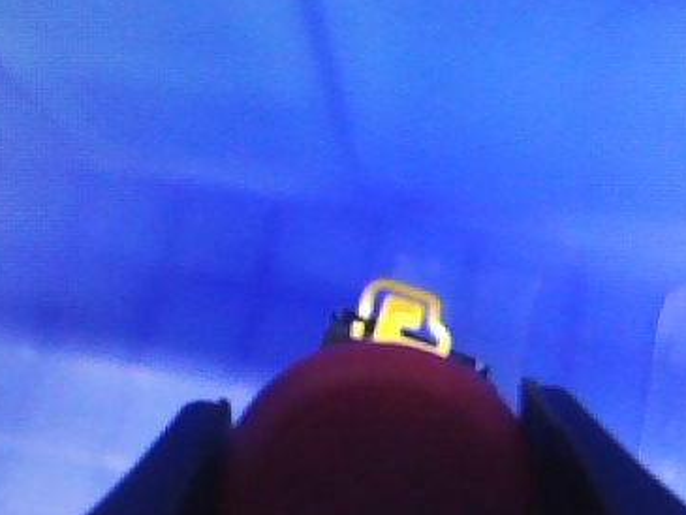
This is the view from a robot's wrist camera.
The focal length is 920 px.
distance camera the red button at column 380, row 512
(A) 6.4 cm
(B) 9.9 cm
B
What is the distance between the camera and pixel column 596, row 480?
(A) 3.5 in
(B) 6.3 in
A
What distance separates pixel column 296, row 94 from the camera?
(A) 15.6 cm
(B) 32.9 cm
A
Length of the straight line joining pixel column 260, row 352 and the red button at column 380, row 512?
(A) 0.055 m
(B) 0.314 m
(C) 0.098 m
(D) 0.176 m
C
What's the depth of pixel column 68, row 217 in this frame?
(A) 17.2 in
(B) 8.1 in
B
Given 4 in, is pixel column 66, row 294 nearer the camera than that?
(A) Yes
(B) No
B
